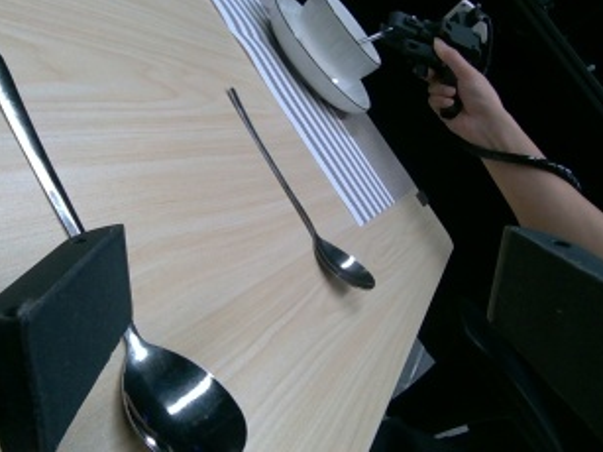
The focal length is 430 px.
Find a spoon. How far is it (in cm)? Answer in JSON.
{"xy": [185, 415], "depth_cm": 14.2}
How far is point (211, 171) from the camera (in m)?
0.255
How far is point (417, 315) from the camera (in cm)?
37.0
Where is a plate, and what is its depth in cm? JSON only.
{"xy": [334, 93], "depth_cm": 47.5}
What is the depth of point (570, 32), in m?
1.113
